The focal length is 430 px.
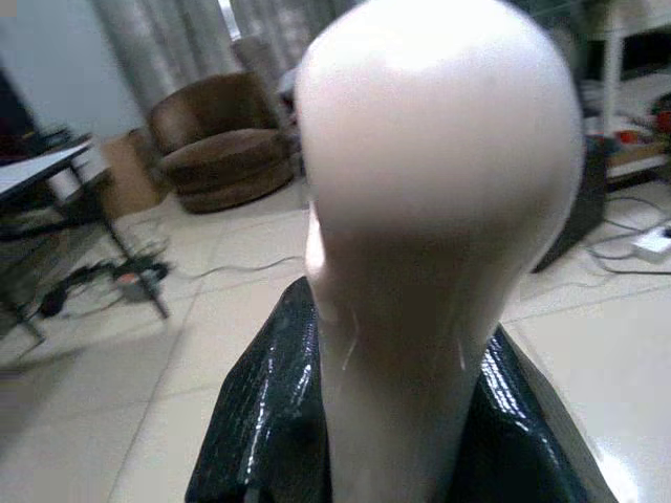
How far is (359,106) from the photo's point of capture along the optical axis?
0.06 metres

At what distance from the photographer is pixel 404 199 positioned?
0.05 m

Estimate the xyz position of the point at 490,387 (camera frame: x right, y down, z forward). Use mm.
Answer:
(21, 19, 60)

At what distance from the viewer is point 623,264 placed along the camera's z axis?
109.7 cm

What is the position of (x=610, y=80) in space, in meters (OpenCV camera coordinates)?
(0.745, -0.476, 1.156)

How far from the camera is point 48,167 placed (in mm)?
1105

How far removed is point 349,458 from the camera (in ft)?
0.20

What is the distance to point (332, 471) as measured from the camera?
63mm

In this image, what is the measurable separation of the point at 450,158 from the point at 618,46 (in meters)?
1.41

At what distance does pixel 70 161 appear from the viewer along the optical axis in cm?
117.9

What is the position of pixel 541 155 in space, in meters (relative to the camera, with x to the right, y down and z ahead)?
(0.028, -0.013, 0.058)

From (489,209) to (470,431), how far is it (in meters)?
0.03

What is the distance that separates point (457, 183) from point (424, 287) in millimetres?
14

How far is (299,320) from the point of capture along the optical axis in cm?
6.6

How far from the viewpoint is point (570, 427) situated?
6.4 centimetres
